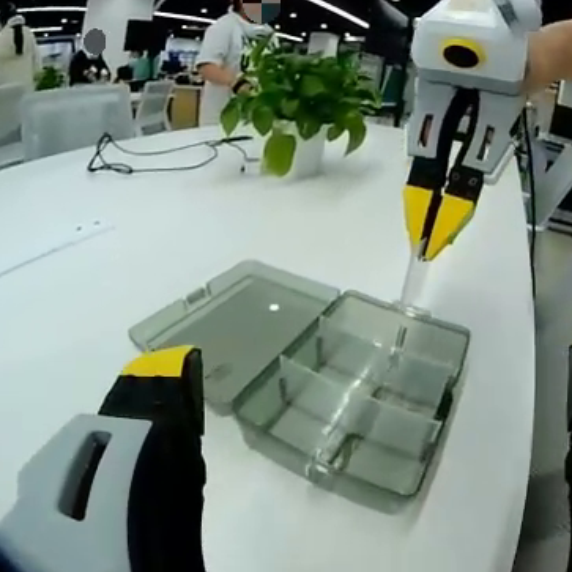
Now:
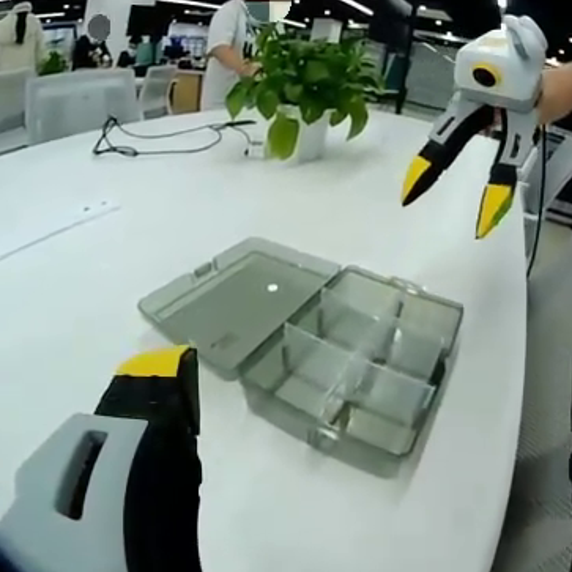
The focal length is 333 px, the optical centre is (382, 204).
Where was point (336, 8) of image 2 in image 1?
[332, 21]
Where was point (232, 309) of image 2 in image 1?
[226, 338]
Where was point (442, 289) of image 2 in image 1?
[446, 312]
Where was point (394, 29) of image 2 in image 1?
[391, 41]
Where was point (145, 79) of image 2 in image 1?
[142, 94]
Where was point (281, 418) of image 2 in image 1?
[278, 454]
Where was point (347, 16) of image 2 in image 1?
[343, 29]
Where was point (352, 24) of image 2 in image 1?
[348, 37]
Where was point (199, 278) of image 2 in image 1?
[191, 304]
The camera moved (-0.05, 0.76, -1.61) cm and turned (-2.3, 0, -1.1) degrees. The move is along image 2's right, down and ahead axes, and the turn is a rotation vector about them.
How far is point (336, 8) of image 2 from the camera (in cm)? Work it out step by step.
Same point in image 1: (332, 21)
Lens distortion: too large to triangulate
Depth ≈ 508.6 cm
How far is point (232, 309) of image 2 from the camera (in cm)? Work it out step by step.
Same point in image 1: (226, 338)
Lens distortion: too large to triangulate
Depth ≈ 24.9 cm
